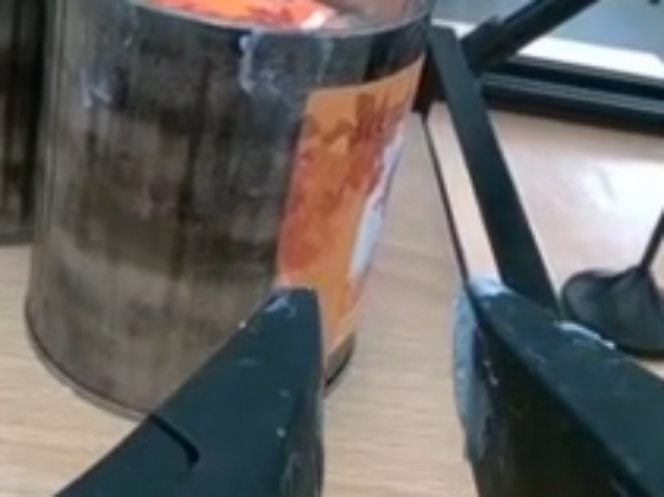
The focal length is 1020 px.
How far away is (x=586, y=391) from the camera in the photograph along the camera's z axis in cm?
8.1

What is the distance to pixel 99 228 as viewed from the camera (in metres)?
0.188

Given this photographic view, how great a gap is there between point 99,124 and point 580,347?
111mm

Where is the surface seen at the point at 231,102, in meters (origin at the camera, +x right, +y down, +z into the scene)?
(-0.017, -0.025, 0.168)

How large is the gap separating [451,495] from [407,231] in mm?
98

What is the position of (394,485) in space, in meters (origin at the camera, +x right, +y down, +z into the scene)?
(0.012, 0.046, 0.207)

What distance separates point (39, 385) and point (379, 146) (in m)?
0.085

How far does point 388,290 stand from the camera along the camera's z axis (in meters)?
0.263

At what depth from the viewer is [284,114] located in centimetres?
17.2

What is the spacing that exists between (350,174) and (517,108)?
590 mm

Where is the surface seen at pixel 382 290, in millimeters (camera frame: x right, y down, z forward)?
(12, 10, 263)

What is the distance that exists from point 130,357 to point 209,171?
4.7cm

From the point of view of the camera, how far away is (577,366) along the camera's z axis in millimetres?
85

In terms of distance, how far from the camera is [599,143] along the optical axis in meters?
0.739

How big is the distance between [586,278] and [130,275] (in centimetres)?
40.7

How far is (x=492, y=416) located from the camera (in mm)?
96

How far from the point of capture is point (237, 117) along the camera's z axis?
17.0 cm

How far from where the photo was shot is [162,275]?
18.9cm
